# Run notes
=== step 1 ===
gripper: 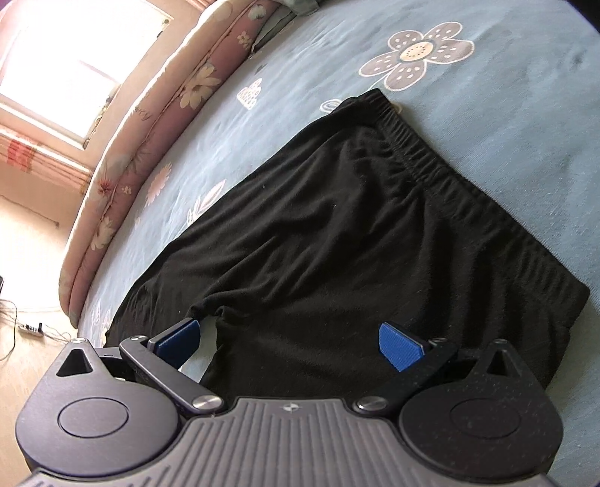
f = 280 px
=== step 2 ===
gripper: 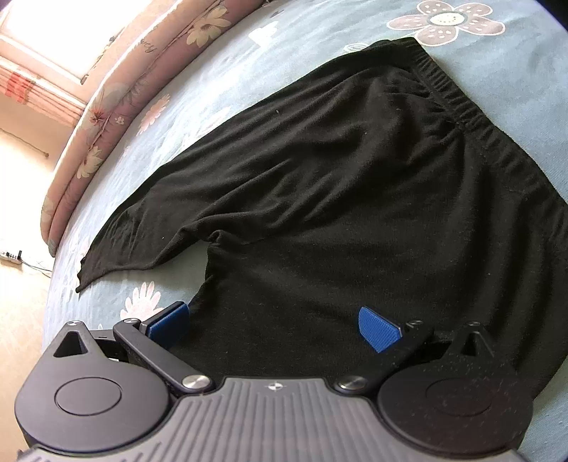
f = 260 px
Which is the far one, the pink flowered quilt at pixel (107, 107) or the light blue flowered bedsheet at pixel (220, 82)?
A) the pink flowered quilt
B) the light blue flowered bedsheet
A

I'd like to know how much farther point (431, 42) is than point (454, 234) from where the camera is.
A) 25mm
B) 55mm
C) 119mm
B

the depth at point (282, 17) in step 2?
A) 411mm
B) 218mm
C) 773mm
A

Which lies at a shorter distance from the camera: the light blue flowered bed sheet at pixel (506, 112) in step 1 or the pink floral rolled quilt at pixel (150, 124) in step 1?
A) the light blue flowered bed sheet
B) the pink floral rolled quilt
A

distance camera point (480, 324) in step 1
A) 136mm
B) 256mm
A

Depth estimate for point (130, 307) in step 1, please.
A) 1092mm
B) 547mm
B

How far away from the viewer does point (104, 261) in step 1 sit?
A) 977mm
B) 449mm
A

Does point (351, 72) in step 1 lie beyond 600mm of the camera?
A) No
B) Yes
A

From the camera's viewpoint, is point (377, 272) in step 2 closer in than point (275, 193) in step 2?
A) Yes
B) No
A

